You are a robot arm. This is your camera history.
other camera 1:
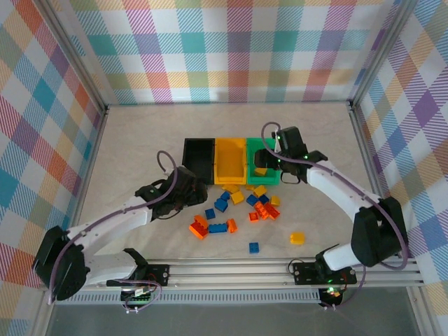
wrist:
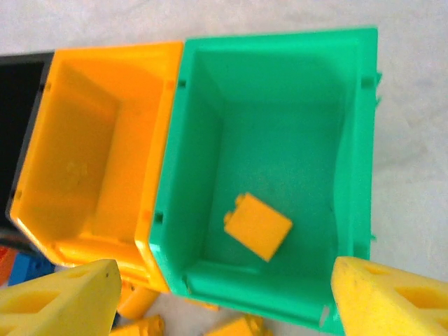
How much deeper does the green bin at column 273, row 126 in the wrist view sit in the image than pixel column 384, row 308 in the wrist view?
By about 17.4 centimetres.
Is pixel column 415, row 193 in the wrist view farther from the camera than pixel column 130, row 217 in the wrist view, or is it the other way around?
I'd go with pixel column 130, row 217 in the wrist view.
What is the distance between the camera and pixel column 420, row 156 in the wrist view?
About 20.1 centimetres from the camera.
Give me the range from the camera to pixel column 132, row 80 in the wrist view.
About 24.1 centimetres.
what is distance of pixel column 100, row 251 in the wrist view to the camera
That's 21.6 centimetres.
